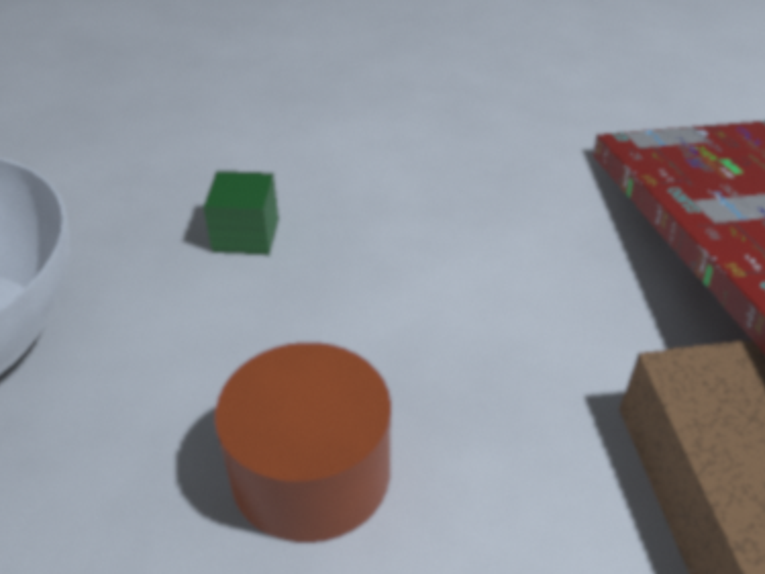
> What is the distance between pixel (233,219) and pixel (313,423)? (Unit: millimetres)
about 98 mm
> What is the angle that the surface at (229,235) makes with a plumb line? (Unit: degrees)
about 0°
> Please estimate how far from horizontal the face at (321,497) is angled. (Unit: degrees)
about 90°
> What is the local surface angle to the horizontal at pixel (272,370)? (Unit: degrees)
about 0°
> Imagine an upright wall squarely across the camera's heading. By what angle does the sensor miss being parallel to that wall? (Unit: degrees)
about 43°
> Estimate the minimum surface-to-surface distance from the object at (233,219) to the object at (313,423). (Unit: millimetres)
about 67 mm
